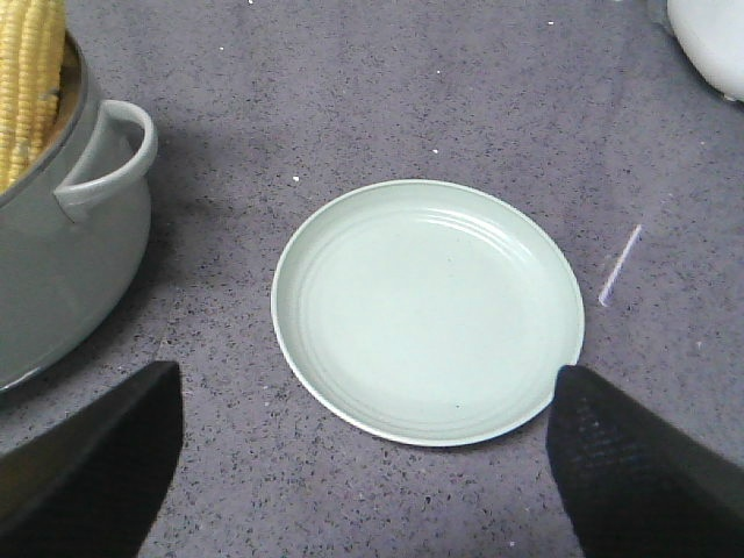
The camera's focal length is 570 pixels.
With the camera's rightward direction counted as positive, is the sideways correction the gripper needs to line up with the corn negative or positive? negative
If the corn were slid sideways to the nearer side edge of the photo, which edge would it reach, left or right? left
